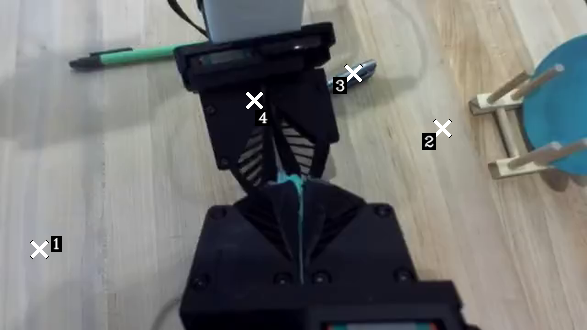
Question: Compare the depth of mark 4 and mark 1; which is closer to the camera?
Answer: Mark 4 is closest.

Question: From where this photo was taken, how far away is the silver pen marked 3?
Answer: Estimated at 34.4 cm.

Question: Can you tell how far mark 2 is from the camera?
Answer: Its depth is about 33.9 cm.

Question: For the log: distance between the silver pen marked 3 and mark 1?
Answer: Somewhere around 34.0 cm.

